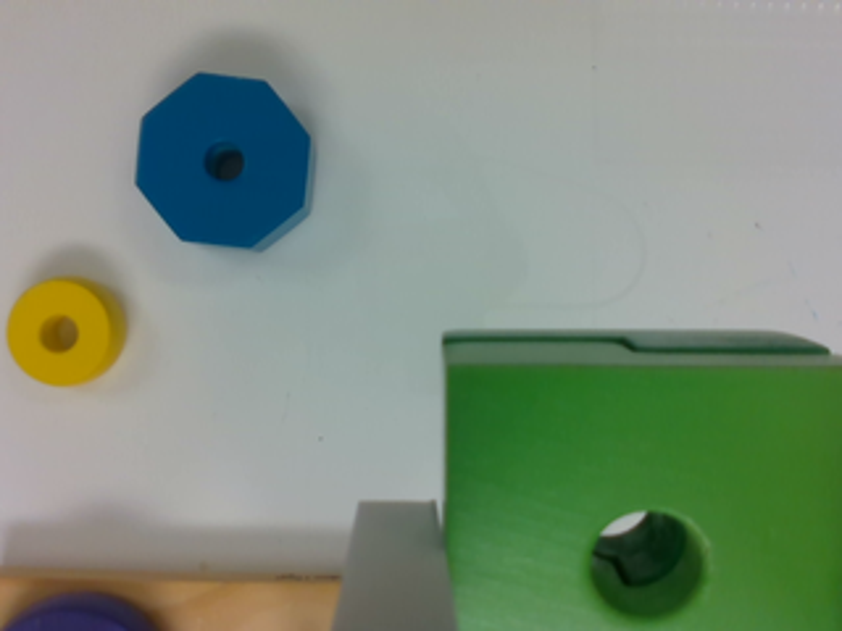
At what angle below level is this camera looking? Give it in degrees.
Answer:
88 degrees.
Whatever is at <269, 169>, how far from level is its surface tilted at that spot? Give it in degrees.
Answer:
2 degrees.
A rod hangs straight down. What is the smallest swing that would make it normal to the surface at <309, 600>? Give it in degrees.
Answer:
2 degrees.
